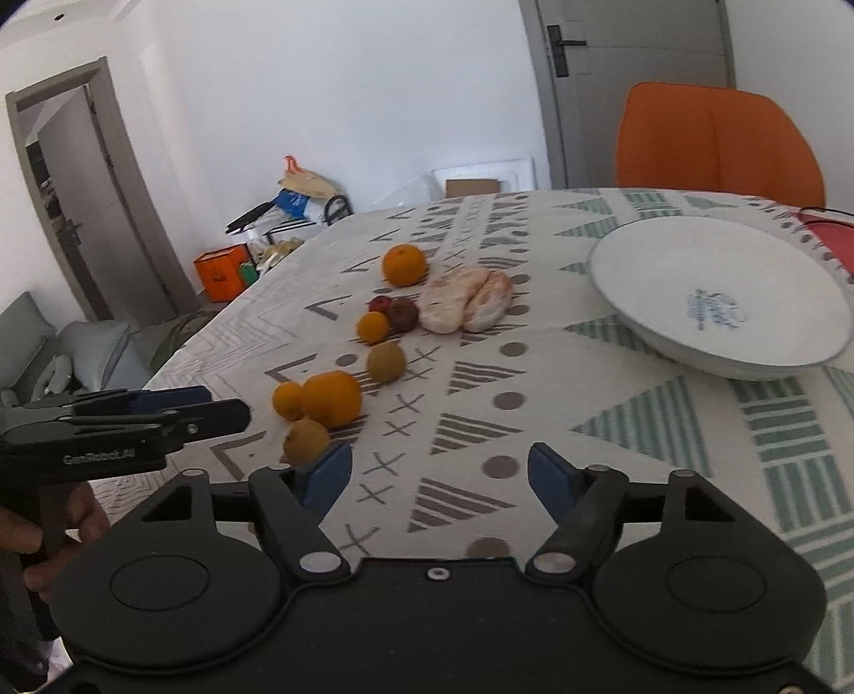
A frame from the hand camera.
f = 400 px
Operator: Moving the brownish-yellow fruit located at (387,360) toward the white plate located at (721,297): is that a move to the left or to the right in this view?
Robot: right
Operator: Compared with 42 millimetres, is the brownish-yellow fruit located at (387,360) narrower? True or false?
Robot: true
